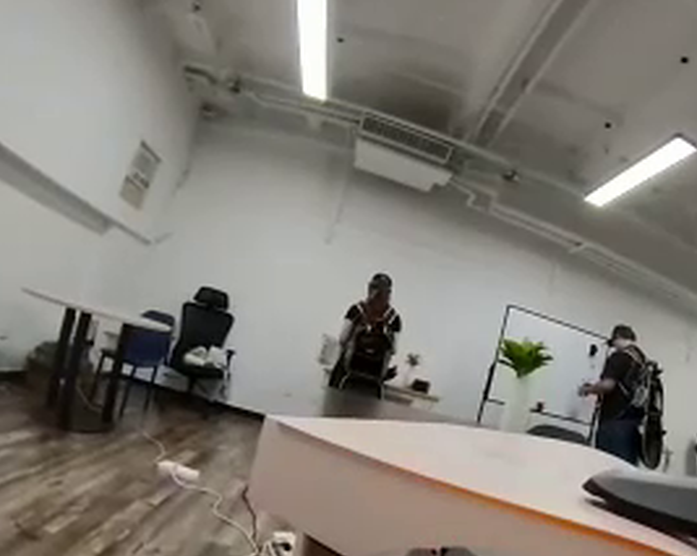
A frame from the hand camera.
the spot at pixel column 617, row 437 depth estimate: 239cm.
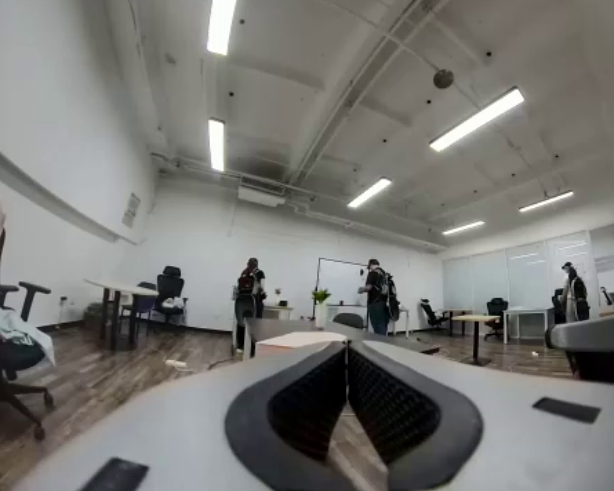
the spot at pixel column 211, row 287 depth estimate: 417cm.
